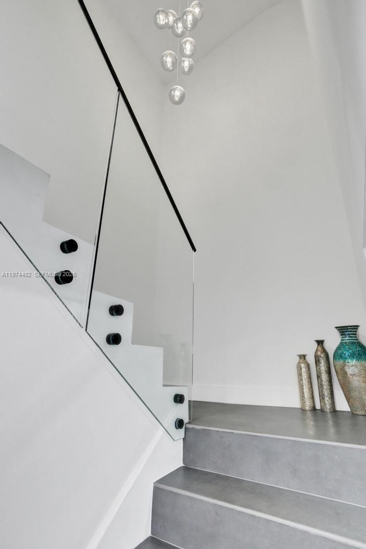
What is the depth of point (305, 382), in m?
1.73
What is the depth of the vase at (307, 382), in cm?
177.9
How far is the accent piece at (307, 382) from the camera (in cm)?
177.9
